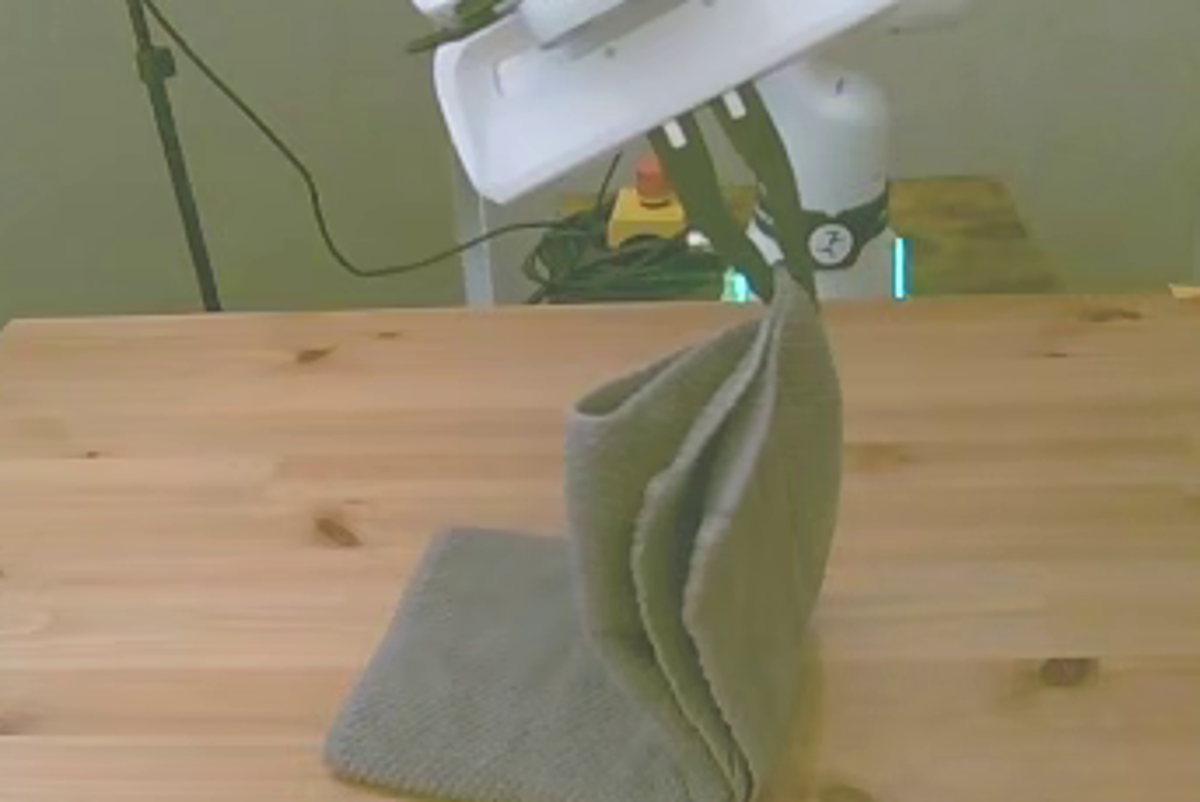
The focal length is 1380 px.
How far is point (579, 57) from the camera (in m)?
0.573
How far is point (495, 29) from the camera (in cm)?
57.2
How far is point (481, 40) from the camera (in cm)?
57.5
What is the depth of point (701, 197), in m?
0.582
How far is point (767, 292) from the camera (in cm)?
58.5
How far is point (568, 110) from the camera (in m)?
0.577
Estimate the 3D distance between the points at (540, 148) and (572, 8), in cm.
5.9
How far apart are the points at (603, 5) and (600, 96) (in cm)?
3.7
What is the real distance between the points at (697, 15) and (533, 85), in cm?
7.4
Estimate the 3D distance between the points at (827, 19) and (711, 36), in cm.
4.7
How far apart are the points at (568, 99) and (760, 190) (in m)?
0.089
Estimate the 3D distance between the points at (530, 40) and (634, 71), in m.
0.047
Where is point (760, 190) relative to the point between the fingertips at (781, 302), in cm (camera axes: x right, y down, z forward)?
-1.1, -4.6, -1.8
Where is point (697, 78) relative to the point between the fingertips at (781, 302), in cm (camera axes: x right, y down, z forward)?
-3.8, -9.0, -2.8
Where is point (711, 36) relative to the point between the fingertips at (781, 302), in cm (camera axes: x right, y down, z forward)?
-3.2, -10.6, -3.2
